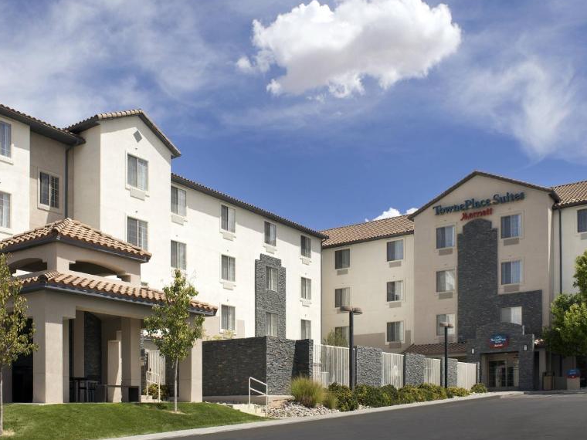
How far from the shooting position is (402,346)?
207 feet

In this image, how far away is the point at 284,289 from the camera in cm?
5688

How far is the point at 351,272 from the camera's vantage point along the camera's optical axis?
67.2 metres

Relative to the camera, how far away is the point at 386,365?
40.5 m

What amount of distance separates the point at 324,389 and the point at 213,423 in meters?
7.66

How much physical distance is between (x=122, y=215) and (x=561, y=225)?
32713 mm

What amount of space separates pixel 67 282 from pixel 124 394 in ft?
20.9

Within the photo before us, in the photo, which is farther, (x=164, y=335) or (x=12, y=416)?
(x=164, y=335)

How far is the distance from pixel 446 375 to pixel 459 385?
671 cm

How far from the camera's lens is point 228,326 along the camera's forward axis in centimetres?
5017

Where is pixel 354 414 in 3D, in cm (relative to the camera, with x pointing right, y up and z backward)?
(226, -726, -2977)

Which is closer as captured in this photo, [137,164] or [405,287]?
[137,164]

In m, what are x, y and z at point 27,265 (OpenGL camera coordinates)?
(-9.79, -1.69, -29.12)

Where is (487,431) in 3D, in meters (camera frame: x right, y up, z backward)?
(5.10, -5.55, -21.11)

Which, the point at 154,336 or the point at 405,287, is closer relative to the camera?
the point at 154,336

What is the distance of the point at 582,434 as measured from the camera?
19446 mm

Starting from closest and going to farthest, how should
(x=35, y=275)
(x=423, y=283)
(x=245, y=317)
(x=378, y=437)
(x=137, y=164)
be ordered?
(x=378, y=437), (x=35, y=275), (x=137, y=164), (x=245, y=317), (x=423, y=283)

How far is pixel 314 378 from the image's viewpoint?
33639 millimetres

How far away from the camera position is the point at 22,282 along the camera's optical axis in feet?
80.8

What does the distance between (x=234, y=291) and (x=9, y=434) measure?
101 feet

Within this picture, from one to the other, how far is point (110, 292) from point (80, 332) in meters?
3.62

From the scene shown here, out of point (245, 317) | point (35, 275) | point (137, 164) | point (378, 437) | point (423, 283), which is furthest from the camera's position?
point (423, 283)

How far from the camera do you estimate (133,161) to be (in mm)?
41610
